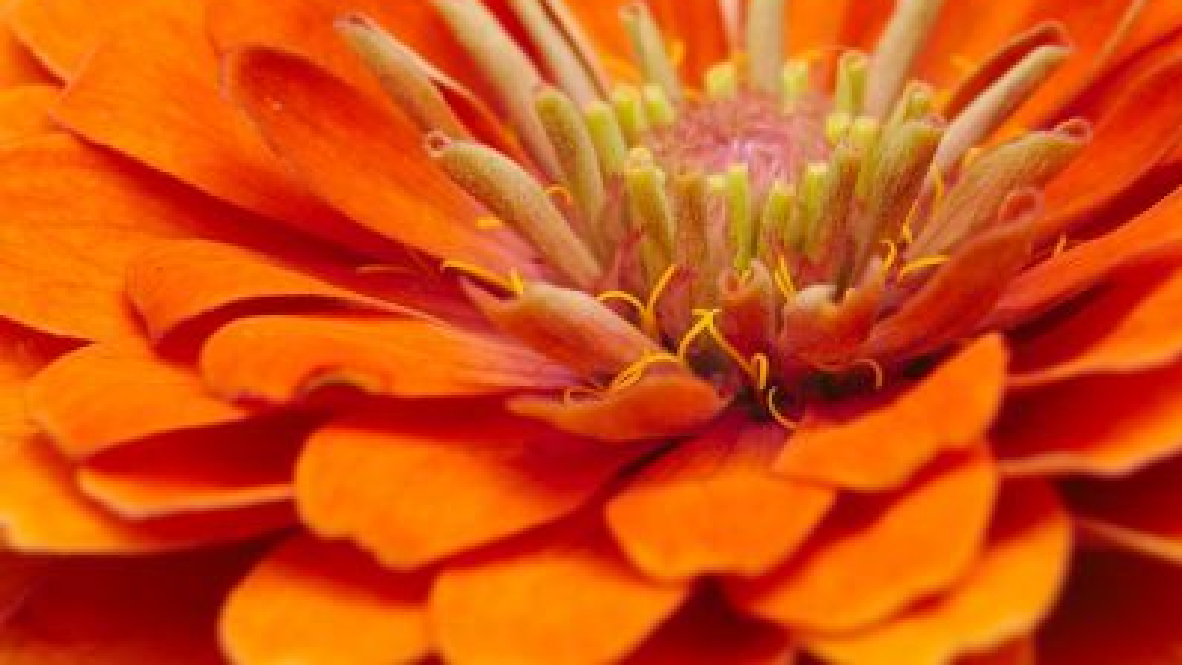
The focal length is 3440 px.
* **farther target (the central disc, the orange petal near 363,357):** central disc
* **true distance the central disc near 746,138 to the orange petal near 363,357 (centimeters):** 4
